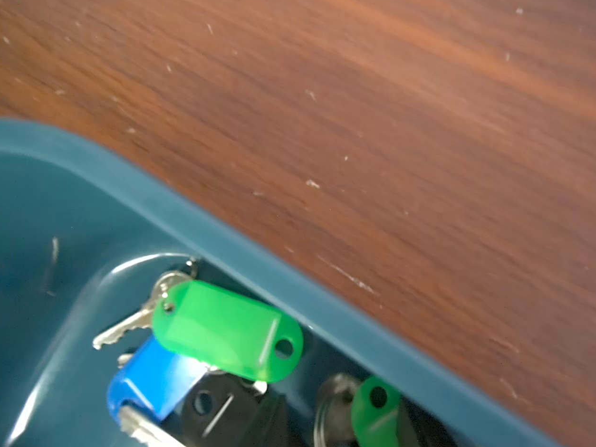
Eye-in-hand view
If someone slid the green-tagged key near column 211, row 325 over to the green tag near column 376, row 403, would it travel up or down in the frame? Down.
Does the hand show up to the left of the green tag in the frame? Yep.
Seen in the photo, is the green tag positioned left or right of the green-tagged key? Right.
